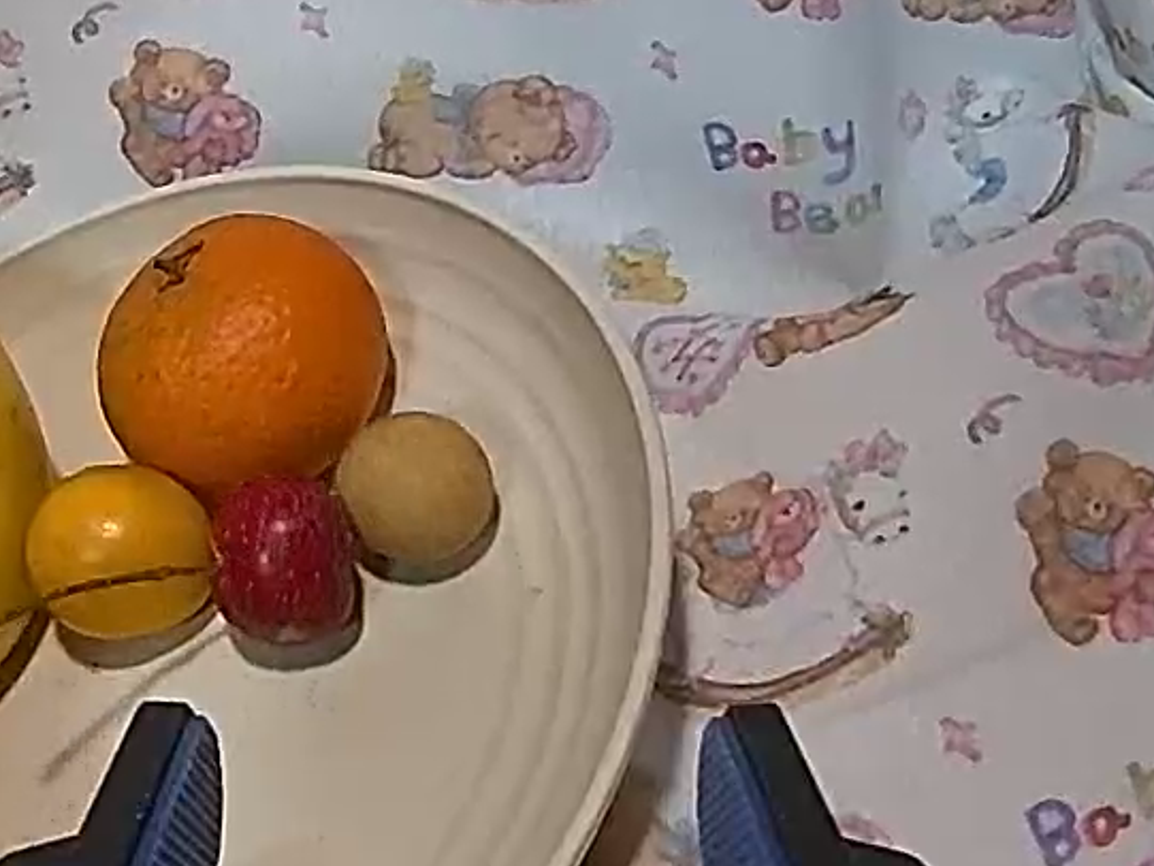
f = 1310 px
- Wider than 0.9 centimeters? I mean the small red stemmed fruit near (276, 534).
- yes
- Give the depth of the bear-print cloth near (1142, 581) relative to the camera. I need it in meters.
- ~0.175 meters
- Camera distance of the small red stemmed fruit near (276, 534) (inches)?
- ~7.5 inches
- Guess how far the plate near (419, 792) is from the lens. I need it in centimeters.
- ~17.9 centimeters
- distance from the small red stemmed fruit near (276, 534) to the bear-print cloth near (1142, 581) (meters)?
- ~0.129 meters
